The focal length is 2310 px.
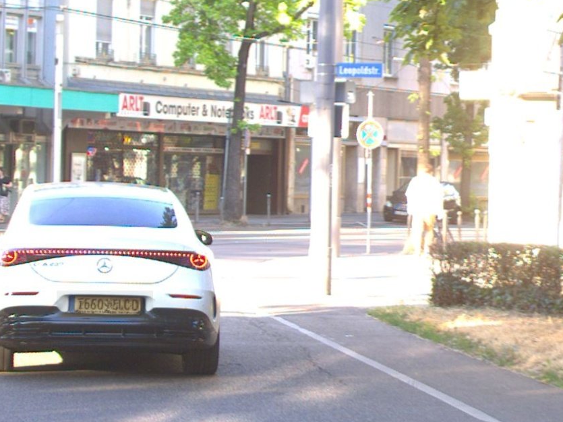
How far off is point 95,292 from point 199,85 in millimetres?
62236

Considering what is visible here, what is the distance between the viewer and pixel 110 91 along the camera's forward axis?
6976 cm

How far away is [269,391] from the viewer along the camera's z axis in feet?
53.7

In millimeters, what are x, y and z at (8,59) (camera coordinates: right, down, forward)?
(-8258, -4553, 70418)

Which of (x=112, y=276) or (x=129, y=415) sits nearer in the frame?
(x=129, y=415)

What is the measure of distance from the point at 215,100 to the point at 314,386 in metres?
59.2

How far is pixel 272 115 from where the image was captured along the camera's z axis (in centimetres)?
7921

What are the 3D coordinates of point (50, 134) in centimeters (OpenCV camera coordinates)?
(-709, -234, 7131)

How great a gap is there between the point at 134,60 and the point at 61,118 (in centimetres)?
387

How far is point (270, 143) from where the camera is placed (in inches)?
2863

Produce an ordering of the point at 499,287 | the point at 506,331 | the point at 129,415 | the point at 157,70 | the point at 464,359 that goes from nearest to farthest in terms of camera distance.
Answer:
the point at 129,415, the point at 464,359, the point at 506,331, the point at 499,287, the point at 157,70

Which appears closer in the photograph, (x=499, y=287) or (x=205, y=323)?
(x=205, y=323)

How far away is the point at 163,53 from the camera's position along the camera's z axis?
7677cm

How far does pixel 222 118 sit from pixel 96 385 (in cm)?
6316

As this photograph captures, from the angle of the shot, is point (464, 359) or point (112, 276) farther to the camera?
point (464, 359)

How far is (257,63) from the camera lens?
242 feet

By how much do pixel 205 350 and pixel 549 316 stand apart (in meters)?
7.24

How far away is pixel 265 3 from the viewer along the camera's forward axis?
73.5 m

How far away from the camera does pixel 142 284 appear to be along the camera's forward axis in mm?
16513

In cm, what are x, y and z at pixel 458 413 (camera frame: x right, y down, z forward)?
(115, 131, 1499)

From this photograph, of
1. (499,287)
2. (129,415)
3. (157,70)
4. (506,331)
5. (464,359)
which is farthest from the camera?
(157,70)

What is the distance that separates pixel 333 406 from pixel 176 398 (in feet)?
3.50

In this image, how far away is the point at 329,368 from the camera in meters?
18.4
